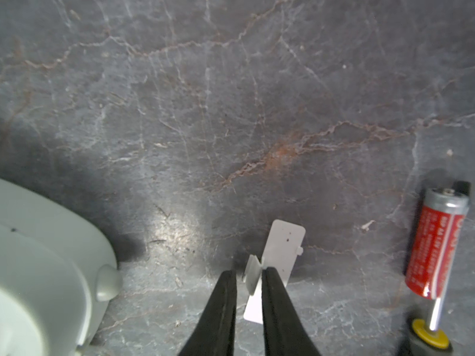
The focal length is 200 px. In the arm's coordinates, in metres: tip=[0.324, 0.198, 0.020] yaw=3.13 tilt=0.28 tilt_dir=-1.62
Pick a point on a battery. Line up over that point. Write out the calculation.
Battery: at (446, 204)
Spot straight below the gripper: (250, 273)
Error right in the picture ≈ 0.085 m
Error up in the picture ≈ 0.039 m
Picture right, in the arm's axes = (cos(yaw), sin(yaw)) = (cos(3.13), sin(3.13)) = (-1.000, 0.012)
Picture up, in the arm's axes = (-sin(yaw), cos(yaw)) = (-0.012, -1.000)
Move = error right · picture right + error up · picture up = 0.085 · (-1.000, 0.012) + 0.039 · (-0.012, -1.000) = (-0.085, -0.038) m
Goal = tip + move = (0.324, 0.198) + (-0.085, -0.038) = (0.239, 0.160) m
Length of the move = √((-0.085)² + (-0.038)²) = 0.093 m
Lined up before moving (within 0.02 m)? 0.093 ≥ 0.02, so no
